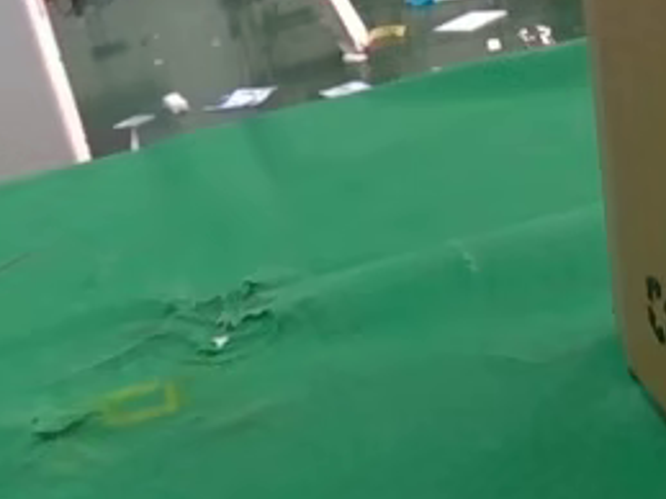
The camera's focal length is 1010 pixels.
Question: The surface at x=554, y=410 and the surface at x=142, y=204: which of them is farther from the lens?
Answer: the surface at x=142, y=204

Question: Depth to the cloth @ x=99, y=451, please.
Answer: 42 cm

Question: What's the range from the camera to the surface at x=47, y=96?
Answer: 236 cm

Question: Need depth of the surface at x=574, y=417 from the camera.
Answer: 38 cm

